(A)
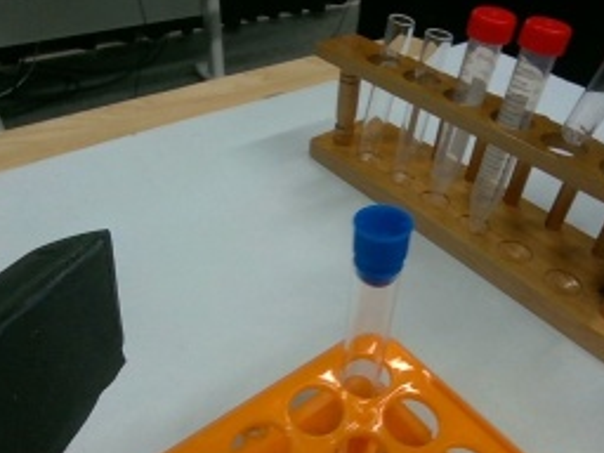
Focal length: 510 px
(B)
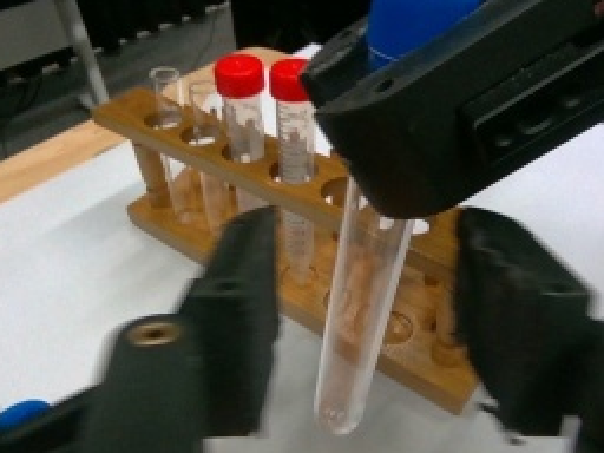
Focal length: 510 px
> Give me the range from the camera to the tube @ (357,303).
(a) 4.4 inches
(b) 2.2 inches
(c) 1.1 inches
(a)
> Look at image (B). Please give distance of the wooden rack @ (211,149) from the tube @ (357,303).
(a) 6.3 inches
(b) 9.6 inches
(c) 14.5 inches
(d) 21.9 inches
(a)
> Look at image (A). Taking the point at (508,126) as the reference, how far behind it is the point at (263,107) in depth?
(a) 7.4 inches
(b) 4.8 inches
(a)
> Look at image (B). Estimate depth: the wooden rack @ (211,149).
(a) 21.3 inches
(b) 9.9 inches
(b)
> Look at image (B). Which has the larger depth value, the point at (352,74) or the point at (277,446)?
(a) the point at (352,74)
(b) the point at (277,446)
(b)
